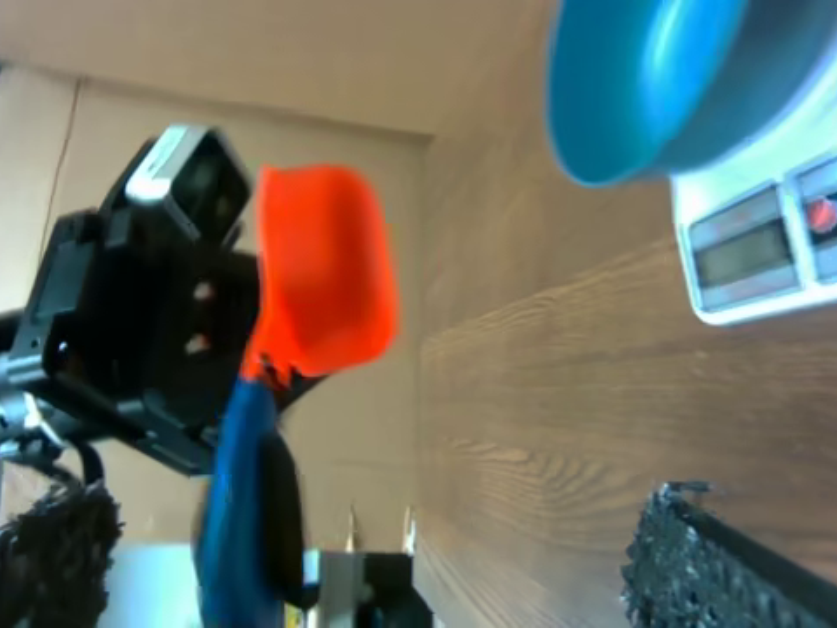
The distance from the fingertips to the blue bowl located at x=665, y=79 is three hundred fifty-two millimetres.
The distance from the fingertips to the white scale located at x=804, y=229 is two hundred seventy-seven millimetres.
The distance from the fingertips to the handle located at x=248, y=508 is twenty-five millimetres.
